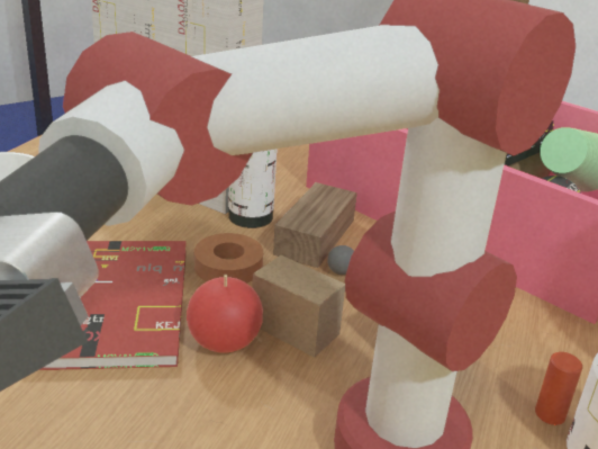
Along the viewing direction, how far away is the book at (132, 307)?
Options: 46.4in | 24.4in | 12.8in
24.4in
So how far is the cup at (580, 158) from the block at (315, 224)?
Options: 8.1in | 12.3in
12.3in
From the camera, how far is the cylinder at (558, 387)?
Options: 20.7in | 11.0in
20.7in
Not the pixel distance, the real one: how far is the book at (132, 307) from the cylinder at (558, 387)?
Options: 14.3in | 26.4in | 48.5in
14.3in
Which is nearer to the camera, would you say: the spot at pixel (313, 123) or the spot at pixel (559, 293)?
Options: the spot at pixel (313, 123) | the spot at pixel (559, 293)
the spot at pixel (313, 123)
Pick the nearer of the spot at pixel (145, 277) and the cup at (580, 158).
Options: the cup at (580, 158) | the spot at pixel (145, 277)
the spot at pixel (145, 277)
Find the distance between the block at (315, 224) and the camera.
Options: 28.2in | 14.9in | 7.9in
28.2in
